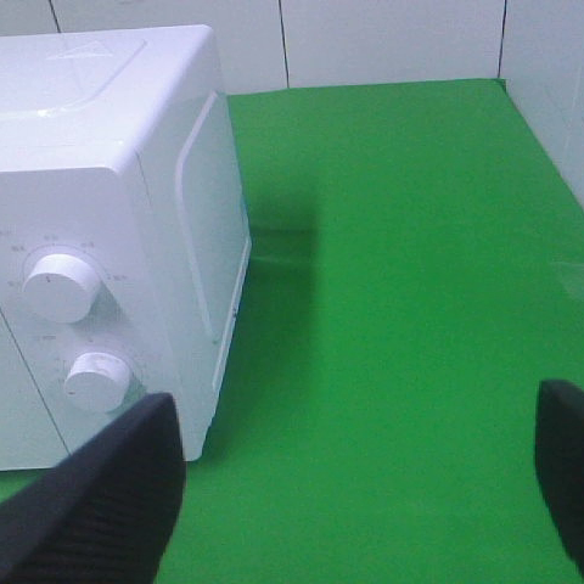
20 mm of clearance, enough for the round button at (97, 382)? Return a boolean. -> False
distance camera the round button at (97, 382)
Roughly is fine. -> Along the camera's viewing axis, the round button at (97, 382) is 370 mm out.
